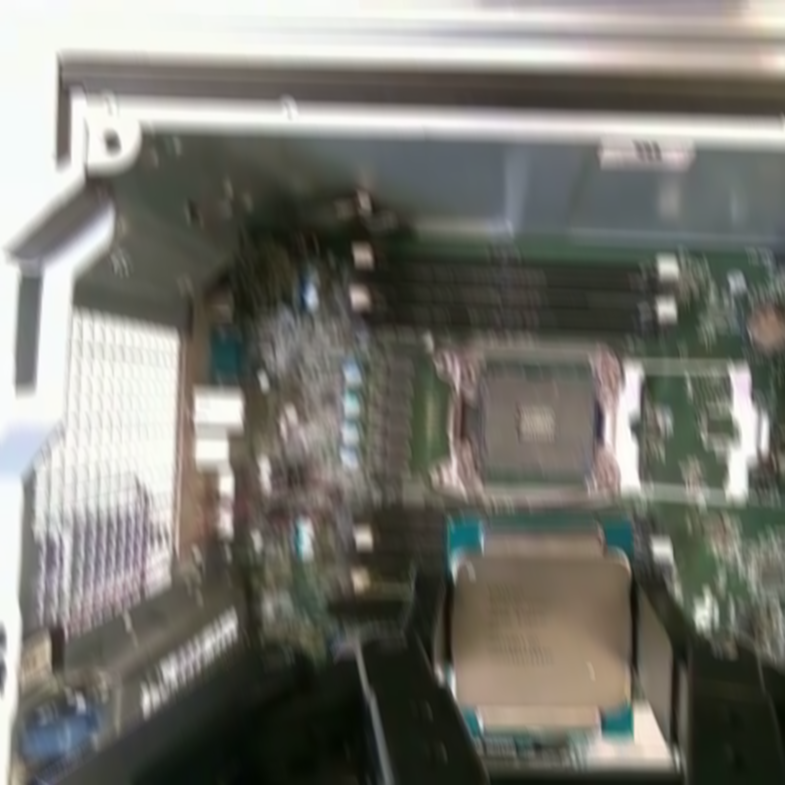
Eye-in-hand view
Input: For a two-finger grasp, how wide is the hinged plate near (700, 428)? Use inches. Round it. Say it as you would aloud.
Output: three inches
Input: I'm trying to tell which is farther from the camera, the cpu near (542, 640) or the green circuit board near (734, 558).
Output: the green circuit board
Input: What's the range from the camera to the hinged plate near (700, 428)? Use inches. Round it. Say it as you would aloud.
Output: thirteen inches
